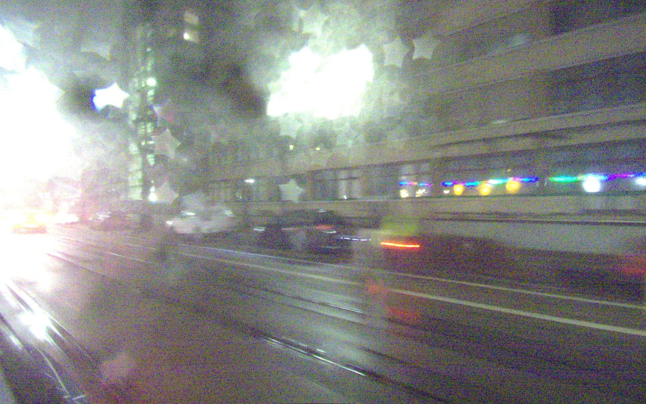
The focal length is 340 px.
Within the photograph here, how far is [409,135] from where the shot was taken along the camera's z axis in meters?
24.1

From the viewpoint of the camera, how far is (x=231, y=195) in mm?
37782

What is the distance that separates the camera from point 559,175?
1821 centimetres

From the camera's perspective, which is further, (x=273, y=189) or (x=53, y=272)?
(x=273, y=189)

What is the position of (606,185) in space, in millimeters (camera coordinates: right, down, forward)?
(14622, -742, 17007)

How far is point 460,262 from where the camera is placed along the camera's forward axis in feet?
26.6

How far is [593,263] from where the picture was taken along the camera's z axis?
8.66 meters

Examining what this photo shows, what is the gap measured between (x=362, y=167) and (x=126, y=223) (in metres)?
18.3

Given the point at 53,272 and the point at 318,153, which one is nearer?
the point at 53,272

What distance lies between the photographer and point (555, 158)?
60.2ft

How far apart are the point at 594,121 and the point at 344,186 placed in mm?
16395

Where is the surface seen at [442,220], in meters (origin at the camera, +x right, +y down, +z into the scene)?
(8.17, 1.24, 22.03)

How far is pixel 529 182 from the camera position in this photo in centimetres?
1926

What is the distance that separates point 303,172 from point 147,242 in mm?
16433

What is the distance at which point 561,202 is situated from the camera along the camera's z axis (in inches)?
702

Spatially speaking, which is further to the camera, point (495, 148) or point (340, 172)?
point (340, 172)

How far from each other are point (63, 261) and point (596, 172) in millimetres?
23266

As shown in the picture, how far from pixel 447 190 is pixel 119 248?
1902 cm

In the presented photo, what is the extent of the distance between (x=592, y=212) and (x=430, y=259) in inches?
561

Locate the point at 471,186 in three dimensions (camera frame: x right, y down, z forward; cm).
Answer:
(979, -87, 2139)

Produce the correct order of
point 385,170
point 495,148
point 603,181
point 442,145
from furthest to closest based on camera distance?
point 385,170 > point 442,145 > point 495,148 > point 603,181

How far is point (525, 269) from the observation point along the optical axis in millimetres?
7681

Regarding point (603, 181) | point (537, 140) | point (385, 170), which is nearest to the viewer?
point (603, 181)
